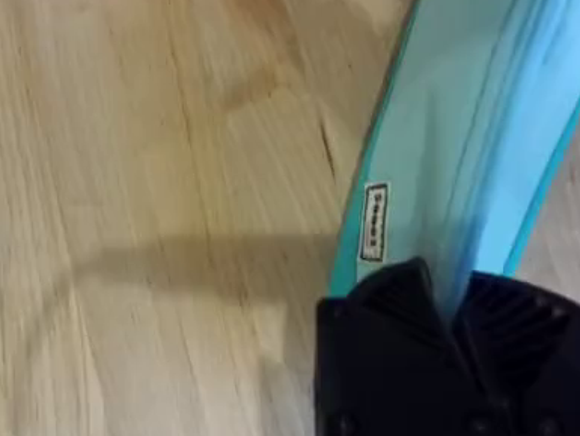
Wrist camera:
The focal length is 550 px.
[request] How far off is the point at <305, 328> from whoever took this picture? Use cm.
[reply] ~26.7 cm.
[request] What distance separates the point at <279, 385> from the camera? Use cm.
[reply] ~26.3 cm.
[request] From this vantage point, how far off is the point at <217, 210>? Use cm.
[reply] ~28.0 cm.
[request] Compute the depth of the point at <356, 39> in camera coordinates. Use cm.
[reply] ~28.9 cm.
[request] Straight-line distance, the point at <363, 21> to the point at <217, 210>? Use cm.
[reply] ~12.4 cm.
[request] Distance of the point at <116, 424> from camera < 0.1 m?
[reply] No.
